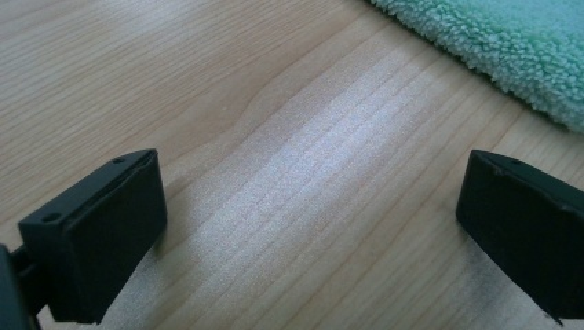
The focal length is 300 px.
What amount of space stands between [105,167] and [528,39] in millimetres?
143

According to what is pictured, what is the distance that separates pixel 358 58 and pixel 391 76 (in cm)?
1.5

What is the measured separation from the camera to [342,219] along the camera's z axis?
0.317 ft

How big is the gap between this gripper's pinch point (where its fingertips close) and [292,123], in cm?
2.0

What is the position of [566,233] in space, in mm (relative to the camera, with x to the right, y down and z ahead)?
(53, 13, 57)

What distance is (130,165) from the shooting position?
72 millimetres

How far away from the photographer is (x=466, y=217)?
0.289ft

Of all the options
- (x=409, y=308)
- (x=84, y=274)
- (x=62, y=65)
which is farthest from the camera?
(x=62, y=65)

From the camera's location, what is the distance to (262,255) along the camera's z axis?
0.09 metres

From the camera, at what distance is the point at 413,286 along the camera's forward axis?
3.51 inches

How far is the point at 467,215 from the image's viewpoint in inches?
3.30

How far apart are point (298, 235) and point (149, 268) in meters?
0.05

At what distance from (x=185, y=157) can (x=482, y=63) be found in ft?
0.39

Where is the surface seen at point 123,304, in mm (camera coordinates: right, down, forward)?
(-49, 41, 86)

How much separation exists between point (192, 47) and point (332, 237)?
0.309ft

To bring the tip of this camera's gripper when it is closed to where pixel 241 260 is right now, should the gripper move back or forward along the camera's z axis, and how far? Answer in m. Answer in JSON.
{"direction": "back", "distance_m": 0.020}

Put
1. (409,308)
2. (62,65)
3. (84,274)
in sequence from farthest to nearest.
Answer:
1. (62,65)
2. (409,308)
3. (84,274)

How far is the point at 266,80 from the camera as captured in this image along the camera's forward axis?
11.7 cm

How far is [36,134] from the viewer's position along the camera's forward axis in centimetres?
10.7

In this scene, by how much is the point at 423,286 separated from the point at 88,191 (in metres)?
0.09

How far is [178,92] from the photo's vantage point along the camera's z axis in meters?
0.11

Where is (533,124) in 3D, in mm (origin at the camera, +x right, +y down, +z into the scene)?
(91, -15, 111)

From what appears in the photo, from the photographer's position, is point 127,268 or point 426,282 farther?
point 426,282

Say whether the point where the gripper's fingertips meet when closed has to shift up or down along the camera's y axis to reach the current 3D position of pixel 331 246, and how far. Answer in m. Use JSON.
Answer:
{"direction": "down", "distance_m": 0.024}

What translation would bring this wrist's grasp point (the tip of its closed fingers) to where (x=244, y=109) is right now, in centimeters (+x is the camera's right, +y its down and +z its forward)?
(-2.8, -2.3, 0.0)

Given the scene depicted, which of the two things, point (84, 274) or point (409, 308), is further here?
point (409, 308)

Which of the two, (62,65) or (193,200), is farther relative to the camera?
(62,65)
